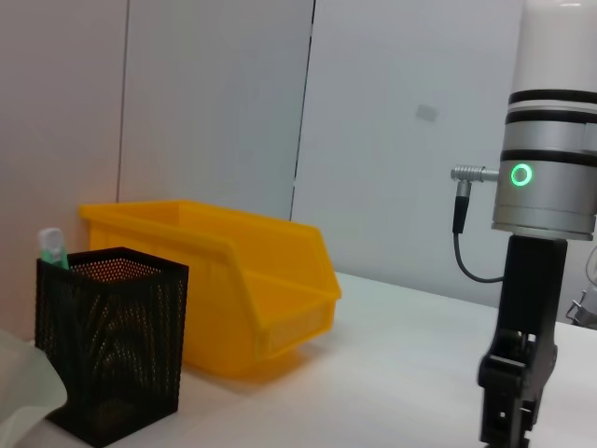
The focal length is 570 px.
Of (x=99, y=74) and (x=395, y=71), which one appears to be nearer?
(x=99, y=74)

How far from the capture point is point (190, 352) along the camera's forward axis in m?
0.491

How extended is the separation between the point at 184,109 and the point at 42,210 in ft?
0.722

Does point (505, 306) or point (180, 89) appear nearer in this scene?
point (505, 306)

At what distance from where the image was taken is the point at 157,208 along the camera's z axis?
0.622 m

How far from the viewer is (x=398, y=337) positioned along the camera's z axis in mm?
634

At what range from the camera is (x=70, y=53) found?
51.4 centimetres

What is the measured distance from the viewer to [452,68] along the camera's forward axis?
84.1cm

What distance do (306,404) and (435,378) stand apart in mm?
147

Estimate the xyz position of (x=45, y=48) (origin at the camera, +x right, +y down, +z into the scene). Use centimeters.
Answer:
(-21.1, -15.3, 49.0)

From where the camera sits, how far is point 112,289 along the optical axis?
34.7 cm

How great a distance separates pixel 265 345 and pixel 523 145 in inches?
9.64

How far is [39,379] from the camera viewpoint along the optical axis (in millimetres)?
359

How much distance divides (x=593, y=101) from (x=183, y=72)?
46.6cm

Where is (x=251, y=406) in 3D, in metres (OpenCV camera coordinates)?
(-0.032, 0.139, 0.441)

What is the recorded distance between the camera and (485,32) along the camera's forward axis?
819 mm

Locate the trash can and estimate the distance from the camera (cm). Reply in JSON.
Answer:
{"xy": [247, 290], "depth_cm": 44.3}

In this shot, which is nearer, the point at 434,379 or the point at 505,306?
the point at 505,306
